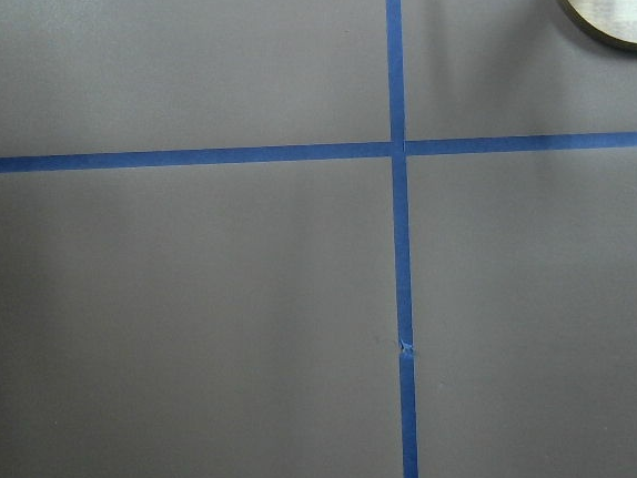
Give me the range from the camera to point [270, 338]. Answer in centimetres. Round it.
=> It's roughly 34 centimetres from the lens.
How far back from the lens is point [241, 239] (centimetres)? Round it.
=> The camera is 34 centimetres from point [241, 239].
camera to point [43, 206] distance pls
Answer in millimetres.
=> It's 341 millimetres away.
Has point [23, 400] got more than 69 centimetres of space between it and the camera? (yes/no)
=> no
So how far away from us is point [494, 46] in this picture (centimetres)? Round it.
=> I'd say 34 centimetres.
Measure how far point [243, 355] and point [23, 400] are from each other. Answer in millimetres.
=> Around 147 millimetres.
